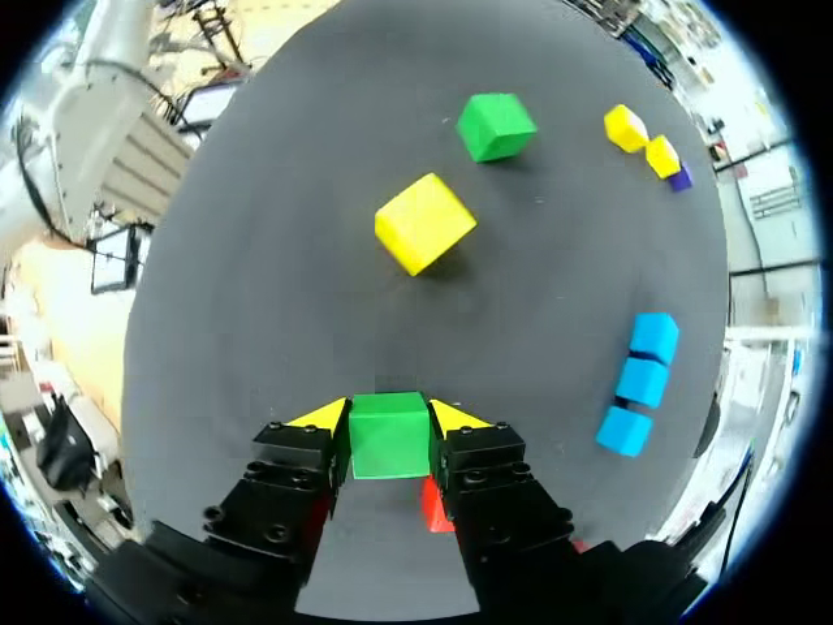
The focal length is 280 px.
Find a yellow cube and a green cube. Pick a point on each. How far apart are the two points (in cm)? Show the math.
Yellow cube: pixel (423, 220), depth ≈ 10.5 cm
Green cube: pixel (496, 126), depth ≈ 11.2 cm
Offset in the image plane ≈ 6.9 cm
Depth offset = 11.2 − 10.5 = 0.7 cm
Total distance = √(offset in the image plane² + depth offset²) = √(6.9² + 0.7²) = 6.9 cm
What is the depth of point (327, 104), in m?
0.134
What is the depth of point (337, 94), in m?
0.135
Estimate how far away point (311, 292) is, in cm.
13.1
